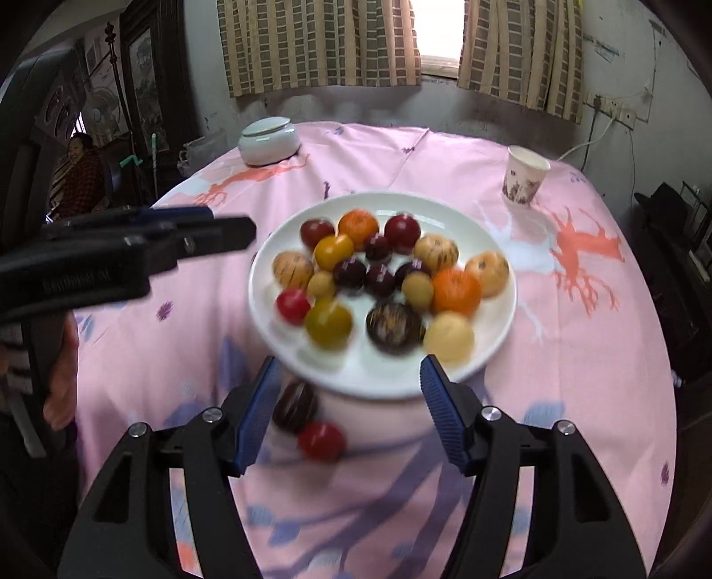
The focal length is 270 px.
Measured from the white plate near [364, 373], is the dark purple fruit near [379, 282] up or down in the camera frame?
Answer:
up
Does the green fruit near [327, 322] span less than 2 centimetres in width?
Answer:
no
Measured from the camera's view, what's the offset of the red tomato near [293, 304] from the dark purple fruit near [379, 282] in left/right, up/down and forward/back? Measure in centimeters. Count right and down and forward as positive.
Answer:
-7.3, 1.9, -1.2
